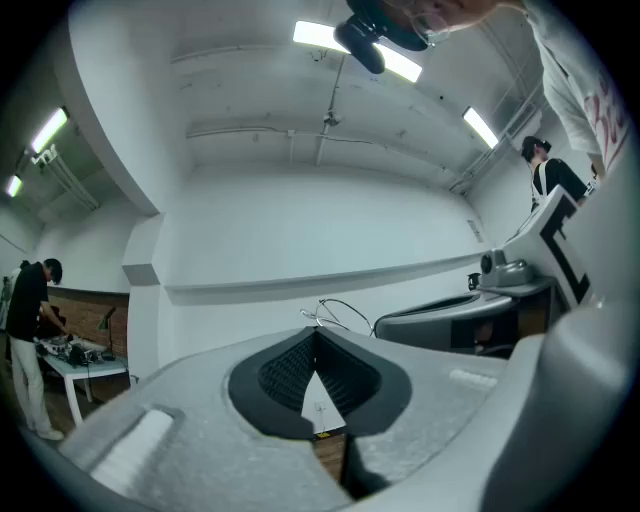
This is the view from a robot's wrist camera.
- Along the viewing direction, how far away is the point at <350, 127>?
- 1.682 meters
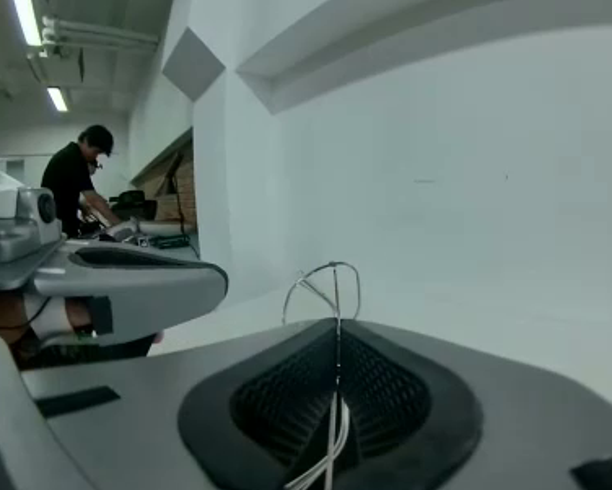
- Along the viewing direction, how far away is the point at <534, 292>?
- 0.362 meters
